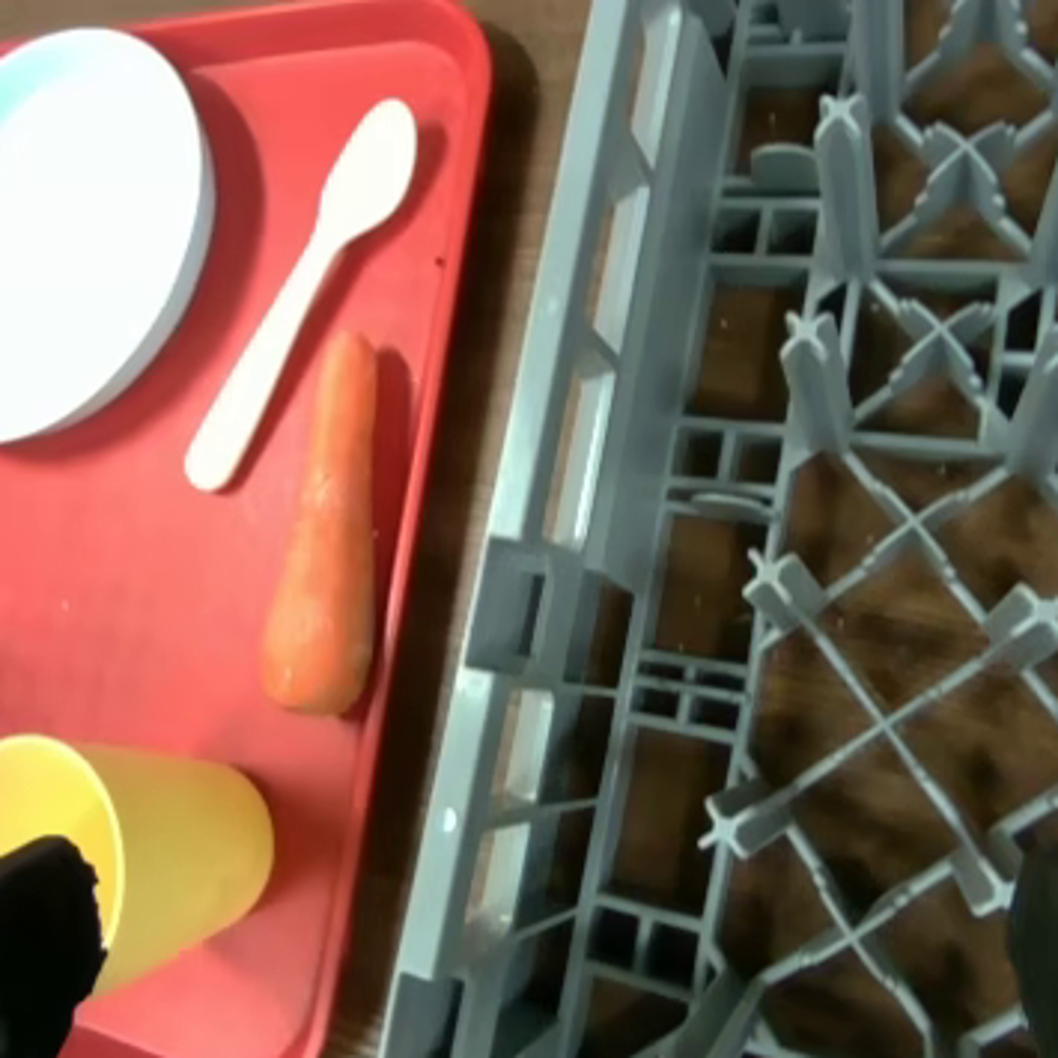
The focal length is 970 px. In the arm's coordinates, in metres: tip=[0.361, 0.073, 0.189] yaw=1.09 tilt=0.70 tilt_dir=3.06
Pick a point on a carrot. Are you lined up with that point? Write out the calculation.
Carrot: pixel (317, 636)
Going straight down, the gripper lands at: (717, 814)
Gap right in the image: about -0.133 m
Gap up in the image: about 0.045 m
Image right, in the arm's axes = (cos(yaw), sin(yaw)) = (cos(1.09), sin(1.09)) = (0.462, 0.887)
Image up, in the arm's axes = (-sin(yaw), cos(yaw)) = (-0.887, 0.462)
Move = gap right * image right + gap up * image up = -0.133 * (0.462, 0.887) + 0.045 * (-0.887, 0.462) = (-0.101, -0.097) m
Goal = tip + move = (0.361, 0.073) + (-0.101, -0.097) = (0.260, -0.024) m
Distance to move = sqrt((-0.101)^2 + (-0.097)^2) = 0.140 m
Lined up (within 0.02 m)? 0.140 >= 0.02, so no
